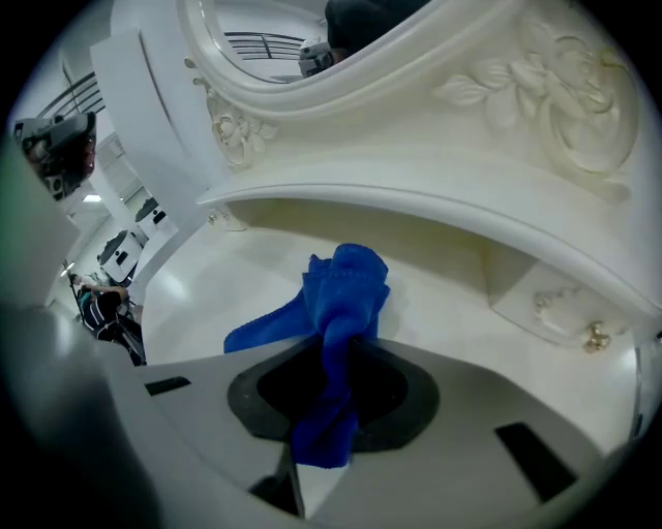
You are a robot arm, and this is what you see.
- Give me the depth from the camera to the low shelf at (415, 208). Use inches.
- ~2.8 inches
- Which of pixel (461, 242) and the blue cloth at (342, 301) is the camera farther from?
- pixel (461, 242)
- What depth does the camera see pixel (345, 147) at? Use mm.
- ~181 millimeters
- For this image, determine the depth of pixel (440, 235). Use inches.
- ~6.4 inches
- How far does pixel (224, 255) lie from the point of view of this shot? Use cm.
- ~25.9 centimeters
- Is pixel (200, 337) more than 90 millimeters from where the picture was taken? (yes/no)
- yes
